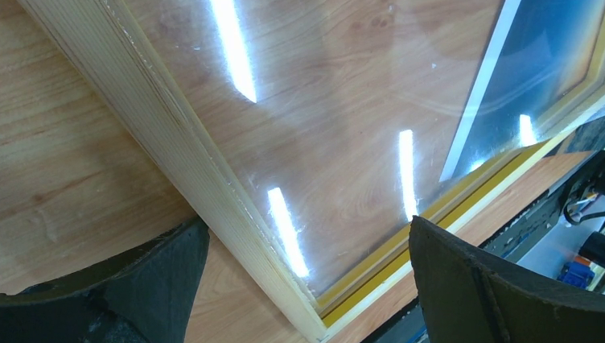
Question: i need the depth for point (140,340)
Round it. Say it as you would aloud.
Answer: three inches

Question: How far off is point (141,269) from whoever took this picture? Round it. Say it as you would aloud.
Answer: three inches

Question: Q: distance between point (369,320) and point (140,340)? Round it. Say it as you would aloud.
Answer: ten inches

Question: What is the distance between the camera and point (143,146)? Round it. Say it as you would aloud.
Answer: five inches

Question: Determine whether point (96,188) is positioned at a distance of less than 4 inches from the camera. Yes or no?
Answer: no

Question: What's the range from the camera to point (369,320)? Round it. Say it as you would aloud.
Answer: twelve inches

Question: Tell me if point (253,219) is farther away than point (508,83). Yes or no?
Answer: no

Question: I want to know how far point (143,146) is from point (508,83). Round it. Say it as you would aloud.
Answer: ten inches

